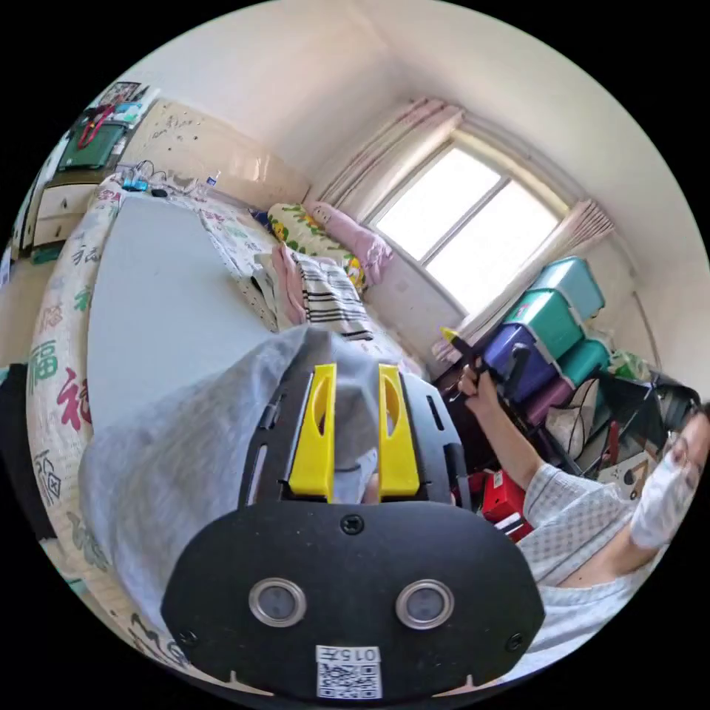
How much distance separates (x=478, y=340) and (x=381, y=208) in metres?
1.81

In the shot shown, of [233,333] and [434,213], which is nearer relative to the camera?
[233,333]

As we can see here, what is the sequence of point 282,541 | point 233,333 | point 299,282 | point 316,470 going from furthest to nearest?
1. point 299,282
2. point 233,333
3. point 316,470
4. point 282,541

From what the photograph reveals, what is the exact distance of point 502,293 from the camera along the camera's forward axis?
4.585 feet

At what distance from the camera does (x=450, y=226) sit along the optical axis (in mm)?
1800

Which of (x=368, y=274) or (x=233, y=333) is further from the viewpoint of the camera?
(x=368, y=274)

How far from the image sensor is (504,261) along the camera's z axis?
161.3 centimetres

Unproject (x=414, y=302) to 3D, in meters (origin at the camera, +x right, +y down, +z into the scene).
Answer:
(0.550, -0.573, 1.907)

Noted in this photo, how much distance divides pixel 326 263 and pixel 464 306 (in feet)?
5.04

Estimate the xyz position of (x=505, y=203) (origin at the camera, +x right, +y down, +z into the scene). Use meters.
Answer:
(1.577, -1.679, 1.466)

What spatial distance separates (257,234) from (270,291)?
38.18 inches

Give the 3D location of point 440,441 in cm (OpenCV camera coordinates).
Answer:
(3.3, 3.2, 7.5)

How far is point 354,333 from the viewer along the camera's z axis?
30.64 inches

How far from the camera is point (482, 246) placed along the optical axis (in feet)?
5.56

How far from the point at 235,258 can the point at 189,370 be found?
2.358 ft

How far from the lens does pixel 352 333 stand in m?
0.77

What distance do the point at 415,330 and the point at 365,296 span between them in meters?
0.61

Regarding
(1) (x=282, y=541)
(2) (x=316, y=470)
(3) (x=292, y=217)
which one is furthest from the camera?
(3) (x=292, y=217)

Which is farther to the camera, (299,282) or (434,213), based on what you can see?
(434,213)

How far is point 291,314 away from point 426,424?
0.66m

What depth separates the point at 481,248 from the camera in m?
1.70

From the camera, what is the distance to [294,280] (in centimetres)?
67.2

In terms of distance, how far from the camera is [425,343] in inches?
75.04
